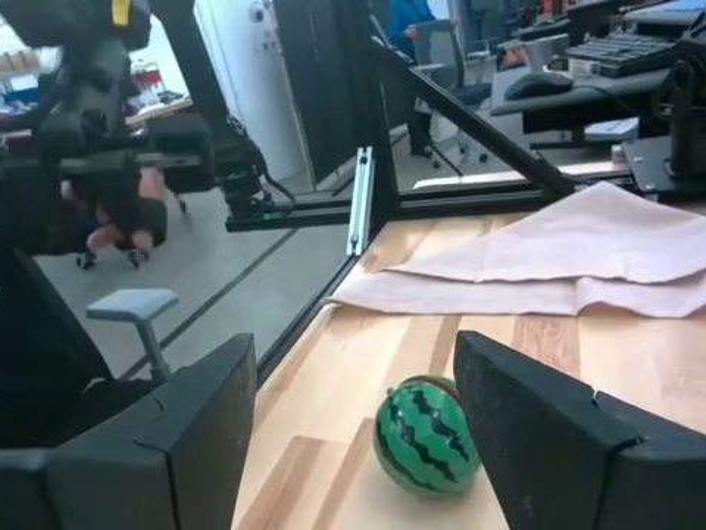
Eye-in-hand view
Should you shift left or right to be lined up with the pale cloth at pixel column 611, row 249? Right.
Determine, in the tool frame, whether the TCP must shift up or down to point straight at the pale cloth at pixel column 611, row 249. Down.
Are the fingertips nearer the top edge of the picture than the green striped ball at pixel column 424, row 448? Yes.
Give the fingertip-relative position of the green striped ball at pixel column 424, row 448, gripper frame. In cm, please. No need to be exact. 5 cm right, 11 cm down, 10 cm forward.
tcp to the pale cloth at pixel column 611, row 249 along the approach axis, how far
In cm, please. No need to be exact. 32 cm.
